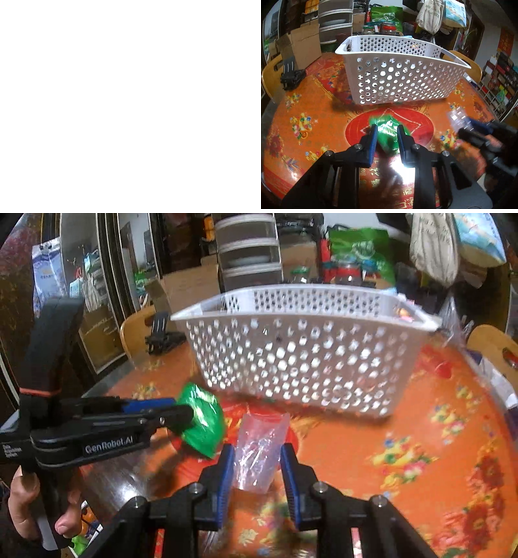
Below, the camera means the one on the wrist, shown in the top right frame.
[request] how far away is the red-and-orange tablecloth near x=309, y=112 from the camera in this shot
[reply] 7.5 in
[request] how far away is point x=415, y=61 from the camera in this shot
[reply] 5.8 in
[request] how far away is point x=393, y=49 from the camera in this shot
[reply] 13.3 in
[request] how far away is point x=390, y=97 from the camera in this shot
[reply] 8.4 in
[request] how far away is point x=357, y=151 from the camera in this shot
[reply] 2.9 in
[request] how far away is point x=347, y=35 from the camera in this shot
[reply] 18.5 in
